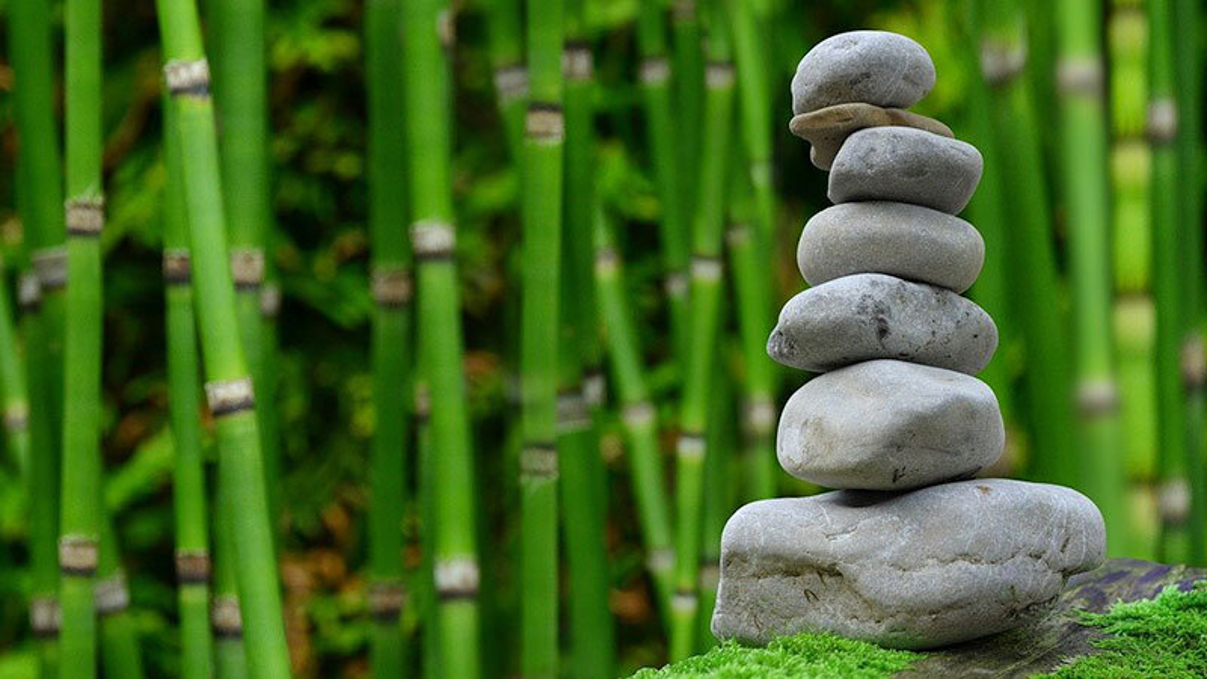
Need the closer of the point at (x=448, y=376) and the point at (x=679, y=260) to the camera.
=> point at (x=448, y=376)
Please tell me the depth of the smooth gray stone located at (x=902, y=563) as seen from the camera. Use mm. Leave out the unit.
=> 568
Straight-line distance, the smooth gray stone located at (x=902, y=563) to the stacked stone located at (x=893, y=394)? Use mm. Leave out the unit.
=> 45
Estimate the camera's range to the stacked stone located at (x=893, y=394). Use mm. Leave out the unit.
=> 569
